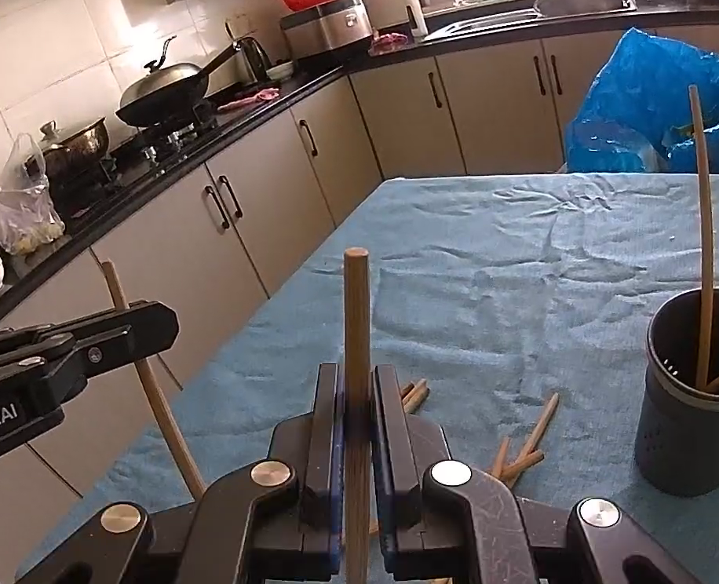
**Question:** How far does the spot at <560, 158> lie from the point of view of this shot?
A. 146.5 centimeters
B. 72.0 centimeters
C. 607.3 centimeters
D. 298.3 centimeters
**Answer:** A. 146.5 centimeters

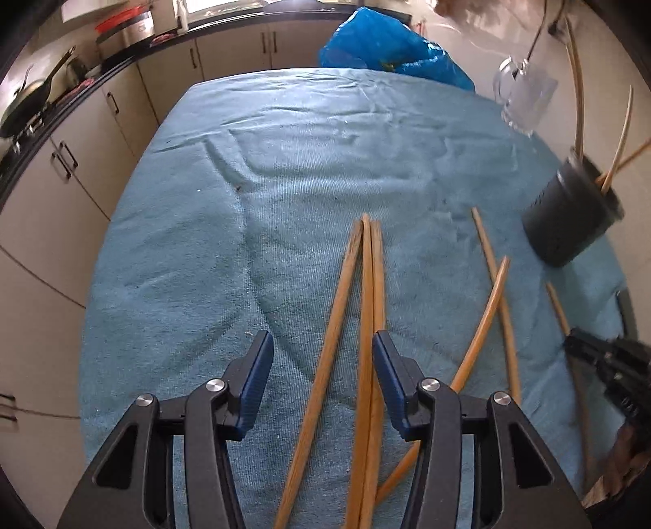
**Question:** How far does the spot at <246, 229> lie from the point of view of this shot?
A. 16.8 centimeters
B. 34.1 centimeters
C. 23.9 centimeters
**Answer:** A. 16.8 centimeters

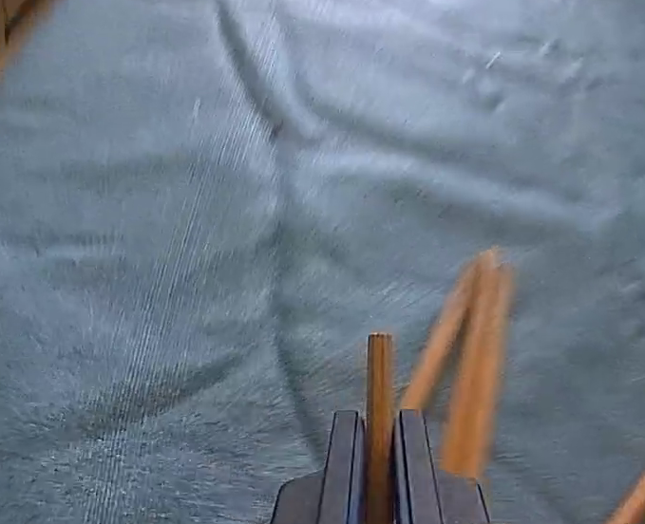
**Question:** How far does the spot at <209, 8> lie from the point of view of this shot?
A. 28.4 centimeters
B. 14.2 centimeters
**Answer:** A. 28.4 centimeters

